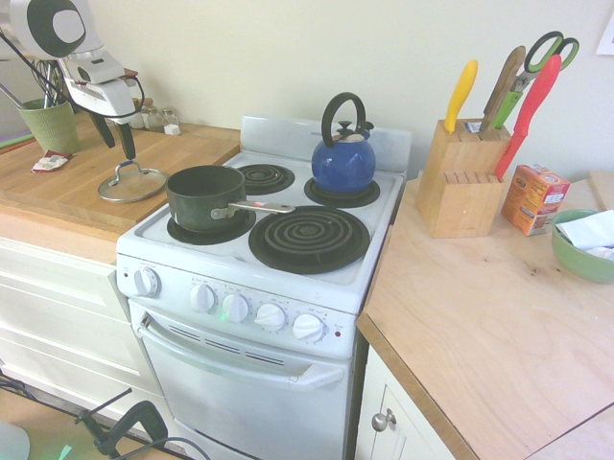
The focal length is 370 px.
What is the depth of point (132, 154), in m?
0.811
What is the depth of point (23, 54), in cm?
59.0
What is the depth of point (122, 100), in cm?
70.2
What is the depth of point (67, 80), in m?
0.774
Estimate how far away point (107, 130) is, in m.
0.837
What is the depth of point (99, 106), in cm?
73.9
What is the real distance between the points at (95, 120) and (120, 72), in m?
0.173
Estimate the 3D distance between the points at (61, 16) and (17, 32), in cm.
6.7
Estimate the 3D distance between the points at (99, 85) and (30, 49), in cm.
11.2
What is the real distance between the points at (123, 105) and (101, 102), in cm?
5.4
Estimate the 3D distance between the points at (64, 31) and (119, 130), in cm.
20.1
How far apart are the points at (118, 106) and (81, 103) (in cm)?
15.9
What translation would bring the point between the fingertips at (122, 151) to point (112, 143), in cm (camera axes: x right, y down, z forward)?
-3.0, -2.3, 1.6
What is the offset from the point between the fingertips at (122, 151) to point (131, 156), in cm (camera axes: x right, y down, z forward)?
3.5, 1.6, -2.8
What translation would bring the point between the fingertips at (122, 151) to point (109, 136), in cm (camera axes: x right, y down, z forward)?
-3.1, -3.6, 0.5
